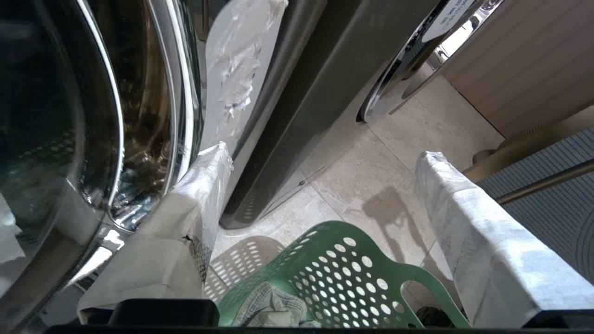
Answer this for the image: the basket at (x=353, y=278) closer to the camera than pixel (x=237, y=269)? If it isn't there, say "None". yes
Next, the distance between pixel (x=249, y=183) and pixel (x=228, y=51). 14.8 inches
Estimate the distance from the camera to the clothes. If it isn't there, say "None". 23.7 inches
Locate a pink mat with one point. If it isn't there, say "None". None
